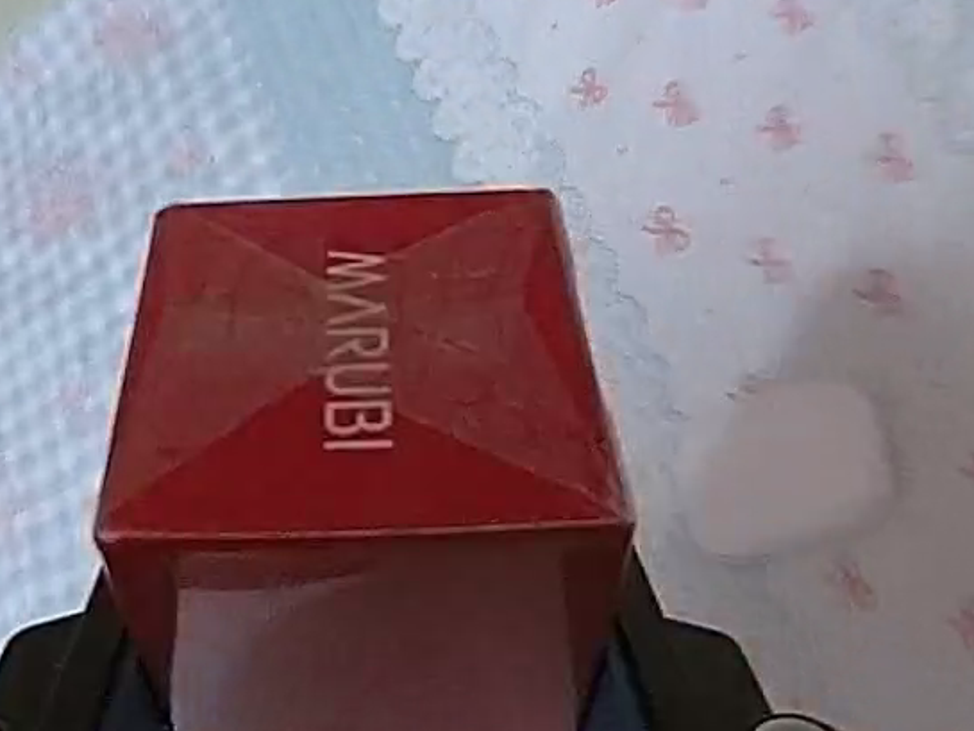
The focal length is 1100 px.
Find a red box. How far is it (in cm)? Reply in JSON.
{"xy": [367, 508], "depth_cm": 7.7}
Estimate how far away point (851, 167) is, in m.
0.295
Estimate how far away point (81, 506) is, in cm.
44.5
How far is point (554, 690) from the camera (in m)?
0.090
